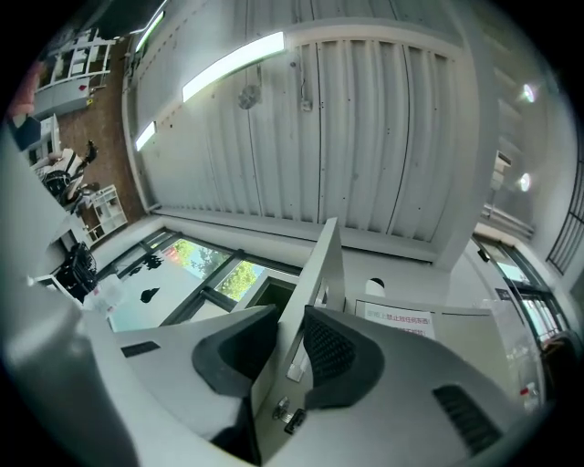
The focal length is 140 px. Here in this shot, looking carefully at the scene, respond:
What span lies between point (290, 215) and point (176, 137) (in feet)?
7.572

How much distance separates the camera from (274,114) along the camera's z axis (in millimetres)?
1032

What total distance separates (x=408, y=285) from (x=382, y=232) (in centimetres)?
58.9

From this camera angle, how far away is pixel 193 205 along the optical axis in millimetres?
2238

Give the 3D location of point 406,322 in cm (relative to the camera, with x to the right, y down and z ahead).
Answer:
(31.3, 22.5, 27.7)

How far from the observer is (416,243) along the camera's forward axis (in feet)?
3.613

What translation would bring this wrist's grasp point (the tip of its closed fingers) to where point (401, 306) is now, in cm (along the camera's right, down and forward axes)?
(33.4, 14.4, 21.5)

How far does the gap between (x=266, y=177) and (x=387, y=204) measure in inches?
49.37

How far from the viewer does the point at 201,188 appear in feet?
6.318

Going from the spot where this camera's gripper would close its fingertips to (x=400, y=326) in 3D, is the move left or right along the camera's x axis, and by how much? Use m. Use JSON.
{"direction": "right", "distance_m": 0.295}

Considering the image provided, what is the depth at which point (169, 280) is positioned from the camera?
1.385 m

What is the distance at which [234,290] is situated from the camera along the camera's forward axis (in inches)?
51.99

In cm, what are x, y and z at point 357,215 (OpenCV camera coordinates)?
(65.9, -23.6, 129.5)

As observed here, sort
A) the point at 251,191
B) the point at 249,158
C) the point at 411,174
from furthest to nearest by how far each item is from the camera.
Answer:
the point at 251,191
the point at 249,158
the point at 411,174

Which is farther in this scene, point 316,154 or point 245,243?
point 245,243

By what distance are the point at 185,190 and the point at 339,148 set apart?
2.598 m

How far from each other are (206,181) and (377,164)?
85.26 inches

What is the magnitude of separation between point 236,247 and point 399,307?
5.851ft

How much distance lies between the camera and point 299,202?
4.767ft

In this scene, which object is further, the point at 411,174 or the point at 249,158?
the point at 249,158

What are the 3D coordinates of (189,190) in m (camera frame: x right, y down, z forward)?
(-1.808, -0.877, 2.071)

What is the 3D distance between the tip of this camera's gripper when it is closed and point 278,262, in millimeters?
1510

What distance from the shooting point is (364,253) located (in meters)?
1.241

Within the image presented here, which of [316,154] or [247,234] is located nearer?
[316,154]

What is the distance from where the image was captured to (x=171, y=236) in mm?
2230

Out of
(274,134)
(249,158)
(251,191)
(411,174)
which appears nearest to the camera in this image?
(411,174)

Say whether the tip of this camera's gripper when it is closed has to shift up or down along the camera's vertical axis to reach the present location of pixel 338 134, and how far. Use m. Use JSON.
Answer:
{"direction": "up", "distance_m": 0.938}
